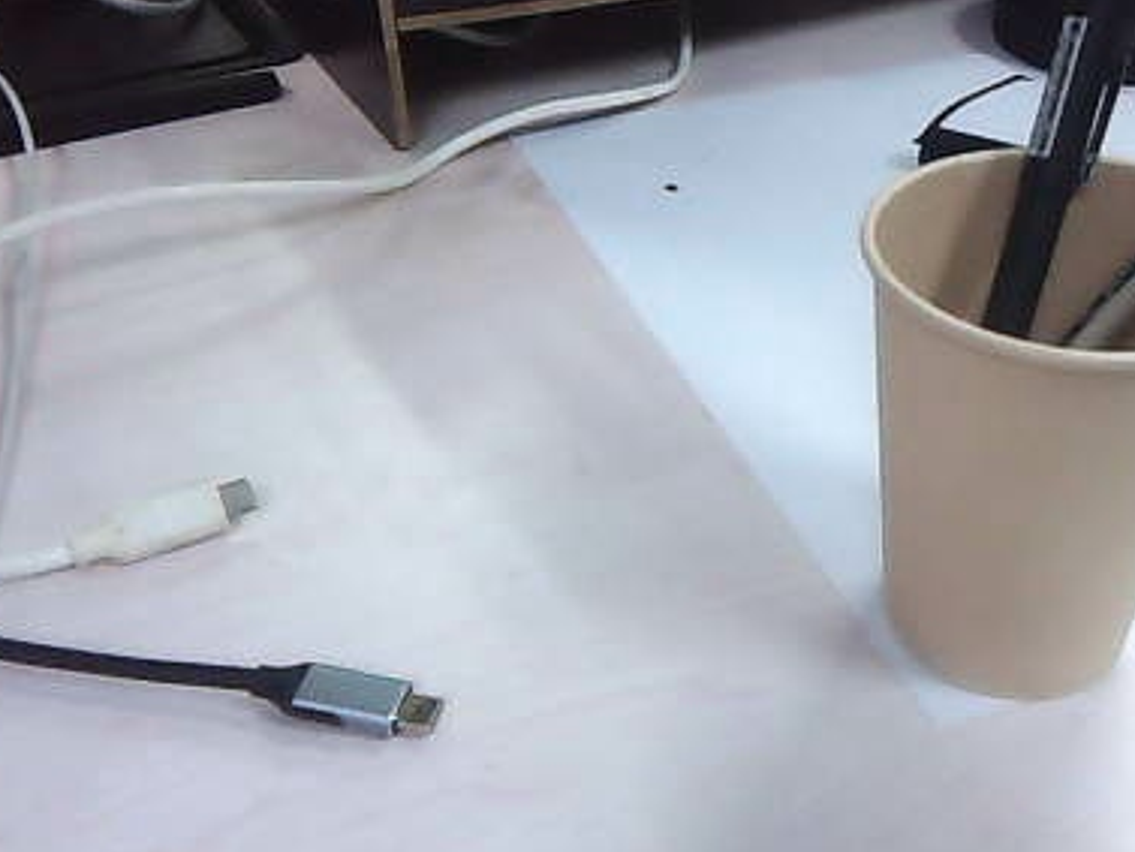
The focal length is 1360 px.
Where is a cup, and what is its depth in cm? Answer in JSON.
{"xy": [1037, 462], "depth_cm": 23.3}
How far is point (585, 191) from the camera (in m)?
0.453
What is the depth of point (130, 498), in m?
0.324
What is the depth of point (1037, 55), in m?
0.546
